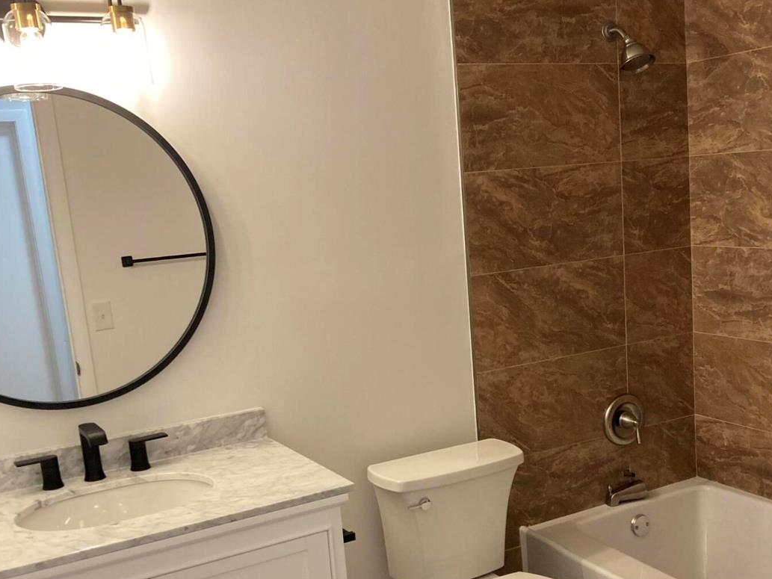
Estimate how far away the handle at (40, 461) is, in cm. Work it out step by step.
Edge pixels: (14, 464), (59, 464)
Actual span: about 10.9 cm
Span in the image = 59 - 14 = 45 px
Focal length: about 930 px
Depth = focal length * actual span / span in the image = 930 * 10.9 / 45 = 225.3 cm
